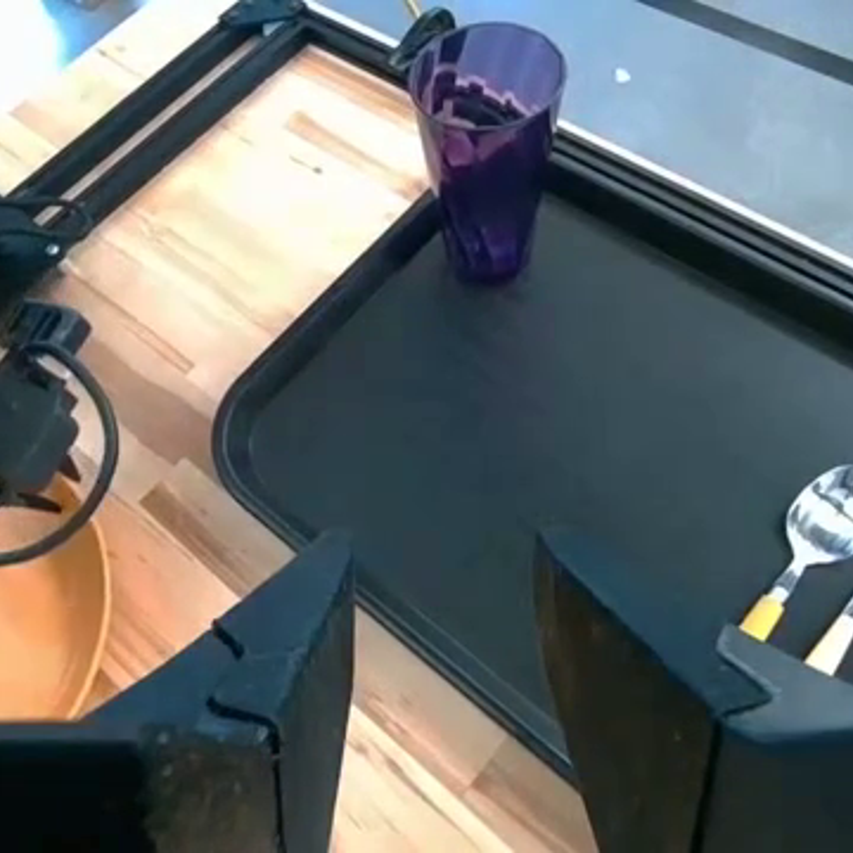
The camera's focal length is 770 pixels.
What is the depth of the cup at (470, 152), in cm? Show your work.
Physical size: about 7.6 cm
Edges: (425, 152), (550, 152)
Apparent size = 550 - 425 = 125 px
Depth = focal length * physical size / apparent size = 770 * 7.6 / 125 = 46.8 cm
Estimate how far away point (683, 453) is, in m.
0.491
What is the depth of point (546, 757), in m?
0.418
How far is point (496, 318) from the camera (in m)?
0.555
